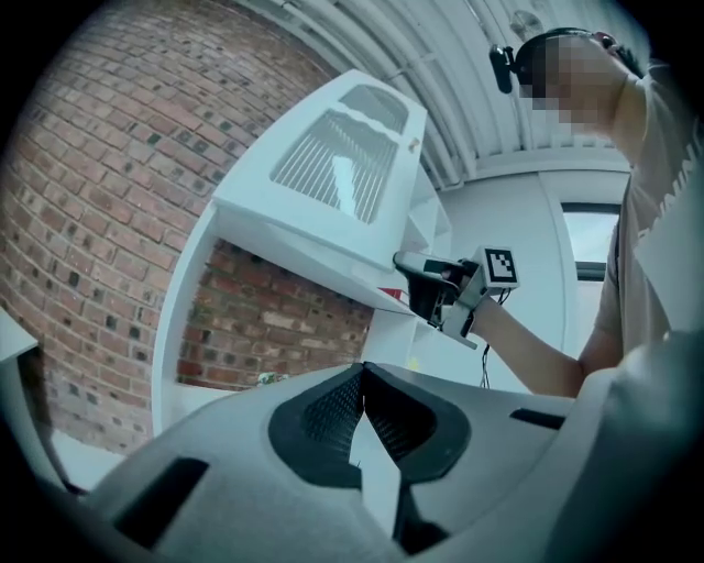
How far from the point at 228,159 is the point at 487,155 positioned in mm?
1985

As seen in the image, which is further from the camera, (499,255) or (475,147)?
(475,147)

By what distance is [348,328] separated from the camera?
0.793 m

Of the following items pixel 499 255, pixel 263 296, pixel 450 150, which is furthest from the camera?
pixel 450 150

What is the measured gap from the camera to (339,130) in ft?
1.005

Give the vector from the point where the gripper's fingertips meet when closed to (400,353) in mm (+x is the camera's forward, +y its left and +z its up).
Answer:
(518, -171, -237)

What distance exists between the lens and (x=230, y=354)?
43.9cm

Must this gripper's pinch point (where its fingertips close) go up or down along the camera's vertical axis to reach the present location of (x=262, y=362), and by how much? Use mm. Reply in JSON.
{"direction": "down", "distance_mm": 235}

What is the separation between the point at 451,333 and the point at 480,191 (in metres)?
1.689

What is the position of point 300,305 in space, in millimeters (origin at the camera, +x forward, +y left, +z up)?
(615, 213, -90)

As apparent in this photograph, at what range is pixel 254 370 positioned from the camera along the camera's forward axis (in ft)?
1.618

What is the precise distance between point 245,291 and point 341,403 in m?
0.529

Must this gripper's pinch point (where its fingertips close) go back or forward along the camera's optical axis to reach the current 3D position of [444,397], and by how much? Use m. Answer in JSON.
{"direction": "back", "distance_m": 0.047}

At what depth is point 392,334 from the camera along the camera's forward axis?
2.242ft

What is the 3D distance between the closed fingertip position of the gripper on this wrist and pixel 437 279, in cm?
17.5

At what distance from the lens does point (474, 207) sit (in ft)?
4.021

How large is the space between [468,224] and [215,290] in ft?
5.522

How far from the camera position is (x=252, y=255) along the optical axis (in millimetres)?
484

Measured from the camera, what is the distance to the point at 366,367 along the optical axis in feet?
0.321

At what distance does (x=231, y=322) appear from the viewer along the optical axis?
1.462 ft

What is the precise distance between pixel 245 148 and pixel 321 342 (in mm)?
804

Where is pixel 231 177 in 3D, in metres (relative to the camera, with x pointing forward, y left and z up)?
(0.184, 0.181, 0.151)

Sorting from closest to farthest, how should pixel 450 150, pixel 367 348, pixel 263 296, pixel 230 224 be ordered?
pixel 230 224
pixel 263 296
pixel 367 348
pixel 450 150

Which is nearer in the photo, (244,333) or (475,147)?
(244,333)

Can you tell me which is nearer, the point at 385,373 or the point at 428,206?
the point at 385,373

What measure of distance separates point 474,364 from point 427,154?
1575 millimetres

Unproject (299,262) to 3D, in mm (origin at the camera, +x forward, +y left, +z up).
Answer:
(375, 132, 45)
